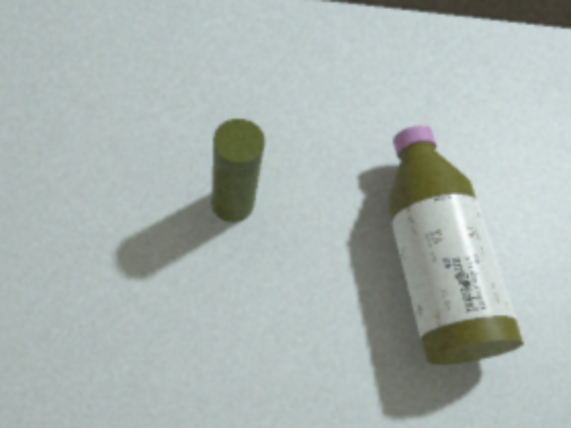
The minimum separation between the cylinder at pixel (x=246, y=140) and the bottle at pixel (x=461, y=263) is 9.5 centimeters.
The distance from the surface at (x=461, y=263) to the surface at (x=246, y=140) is 15.7 centimeters.
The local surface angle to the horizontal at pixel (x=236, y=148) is 1°.
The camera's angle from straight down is 27°.
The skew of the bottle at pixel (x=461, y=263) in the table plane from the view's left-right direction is 82°.
